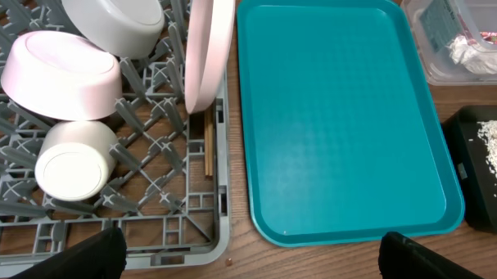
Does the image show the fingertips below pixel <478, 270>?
no
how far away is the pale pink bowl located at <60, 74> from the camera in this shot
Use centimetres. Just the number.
26.1
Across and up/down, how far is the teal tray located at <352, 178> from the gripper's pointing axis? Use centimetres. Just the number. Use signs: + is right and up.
[14.1, -13.4]
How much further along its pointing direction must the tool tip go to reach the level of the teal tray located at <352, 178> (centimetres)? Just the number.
25.0
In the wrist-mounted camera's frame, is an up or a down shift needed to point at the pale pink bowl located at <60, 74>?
up
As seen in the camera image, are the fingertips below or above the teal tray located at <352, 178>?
below
